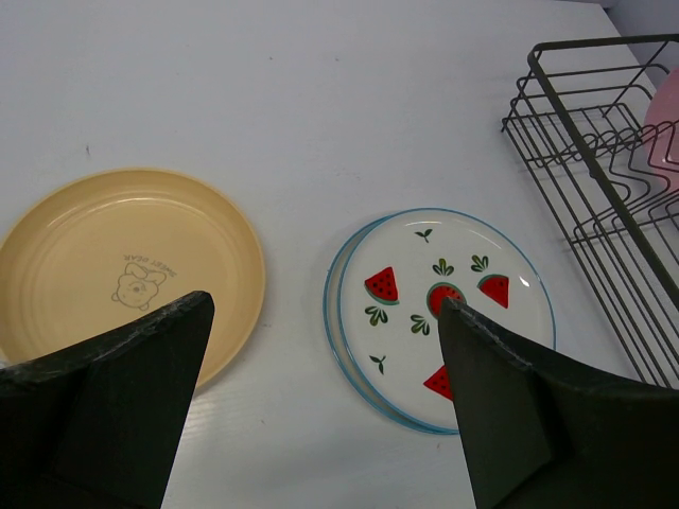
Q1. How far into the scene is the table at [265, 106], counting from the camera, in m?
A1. Approximately 0.445m.

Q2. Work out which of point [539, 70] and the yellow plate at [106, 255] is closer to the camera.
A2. The yellow plate at [106, 255].

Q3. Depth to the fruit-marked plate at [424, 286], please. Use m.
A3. Approximately 0.382m.

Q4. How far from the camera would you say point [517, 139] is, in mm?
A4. Approximately 519mm.

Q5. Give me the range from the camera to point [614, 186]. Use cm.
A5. Approximately 52.5cm.

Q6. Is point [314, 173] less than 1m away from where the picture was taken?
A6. Yes.

